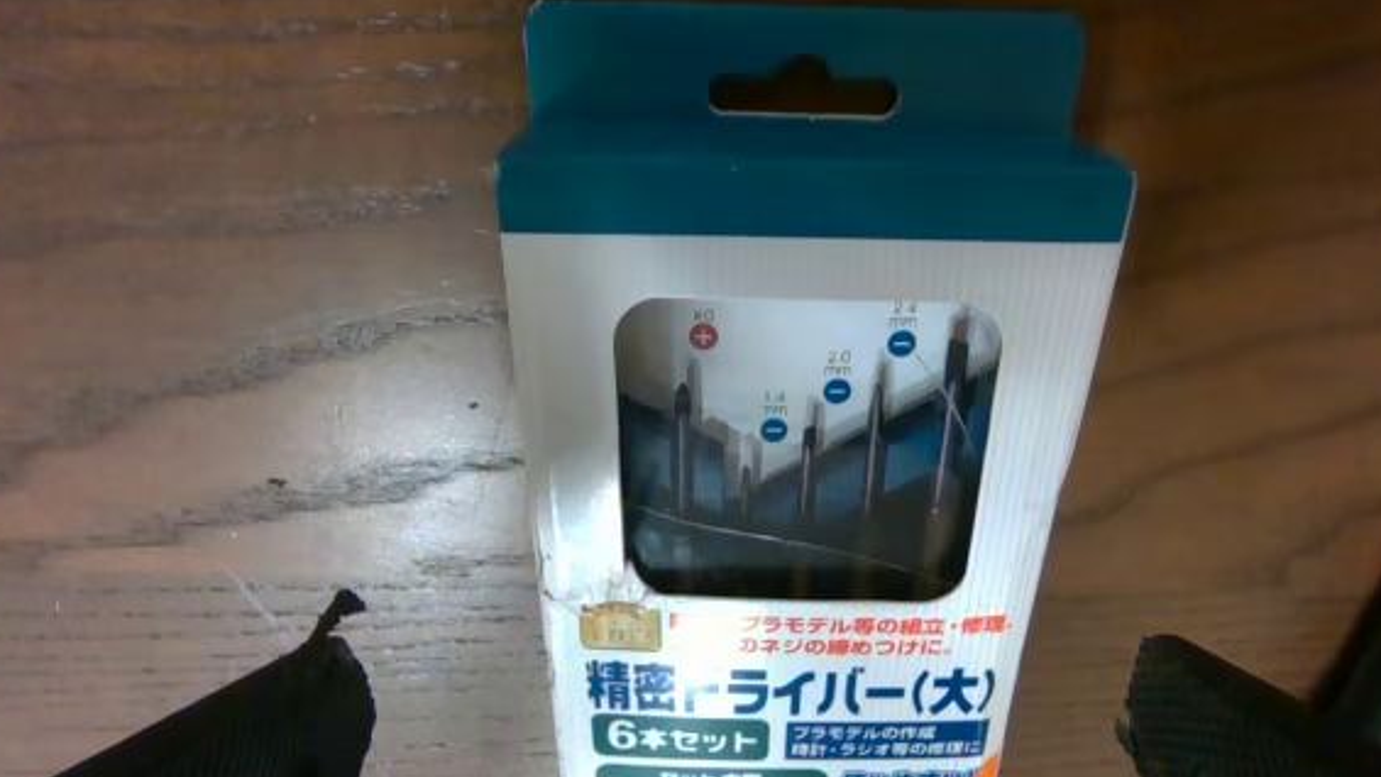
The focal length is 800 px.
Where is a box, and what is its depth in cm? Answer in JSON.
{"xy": [815, 218], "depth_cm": 9.4}
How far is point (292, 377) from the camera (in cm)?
12.4
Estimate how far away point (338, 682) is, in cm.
8.8
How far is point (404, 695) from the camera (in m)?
0.152
